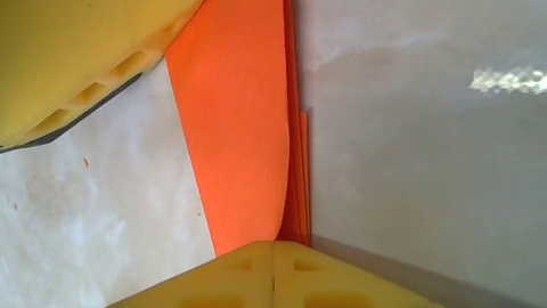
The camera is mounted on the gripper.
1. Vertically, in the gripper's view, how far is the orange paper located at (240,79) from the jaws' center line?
3.2 centimeters up
